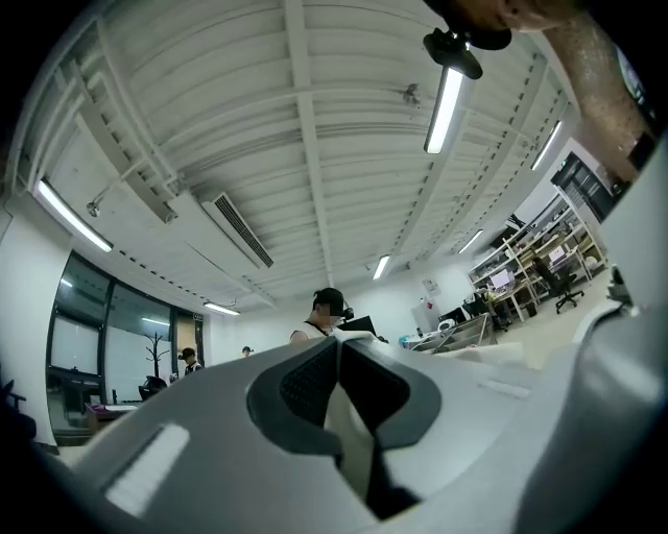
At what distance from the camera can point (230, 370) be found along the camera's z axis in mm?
54

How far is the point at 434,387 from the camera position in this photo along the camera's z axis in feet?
0.15

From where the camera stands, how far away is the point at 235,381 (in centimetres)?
4.8

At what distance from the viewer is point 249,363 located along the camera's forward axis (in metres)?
0.06
